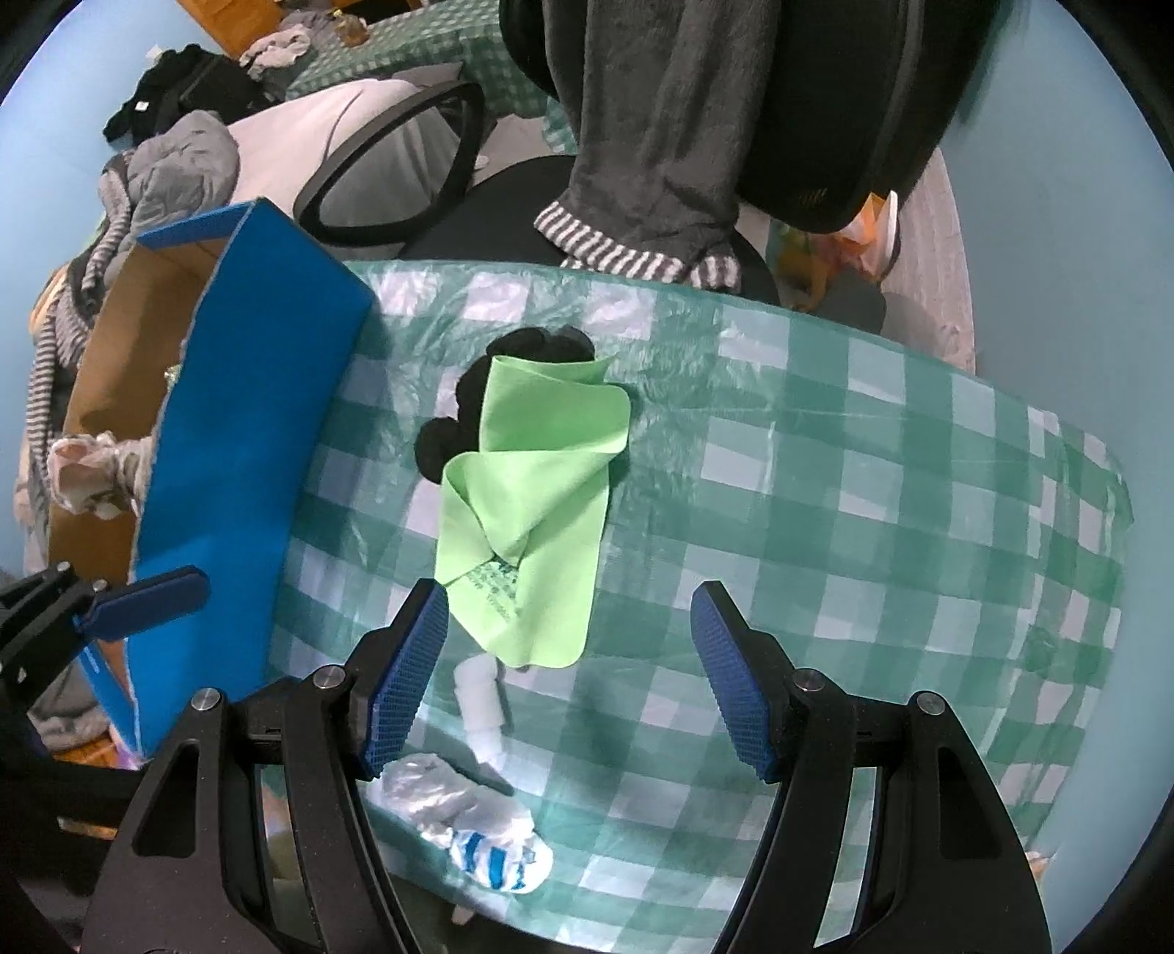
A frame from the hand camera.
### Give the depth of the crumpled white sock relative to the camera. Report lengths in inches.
About 6.3 inches

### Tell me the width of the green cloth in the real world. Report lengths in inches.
About 3.0 inches

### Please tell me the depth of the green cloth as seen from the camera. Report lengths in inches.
About 7.3 inches

